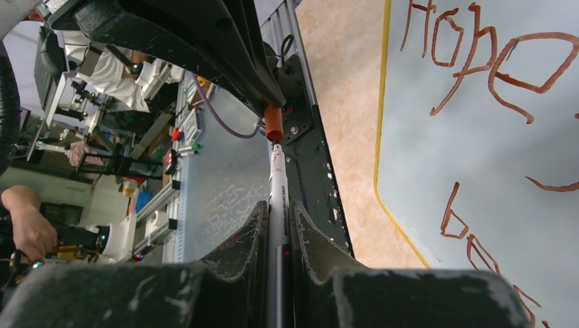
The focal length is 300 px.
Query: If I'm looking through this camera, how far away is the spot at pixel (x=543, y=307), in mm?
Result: 169
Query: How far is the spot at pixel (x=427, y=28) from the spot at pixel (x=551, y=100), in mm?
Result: 83
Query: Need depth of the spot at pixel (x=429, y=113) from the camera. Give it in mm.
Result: 206
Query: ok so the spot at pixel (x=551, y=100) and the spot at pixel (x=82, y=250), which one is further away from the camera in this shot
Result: spot at pixel (x=82, y=250)
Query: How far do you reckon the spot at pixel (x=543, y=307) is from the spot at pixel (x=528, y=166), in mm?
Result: 88
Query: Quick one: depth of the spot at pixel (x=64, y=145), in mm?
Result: 2880
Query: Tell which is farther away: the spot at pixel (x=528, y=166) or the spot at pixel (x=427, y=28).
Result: spot at pixel (x=427, y=28)
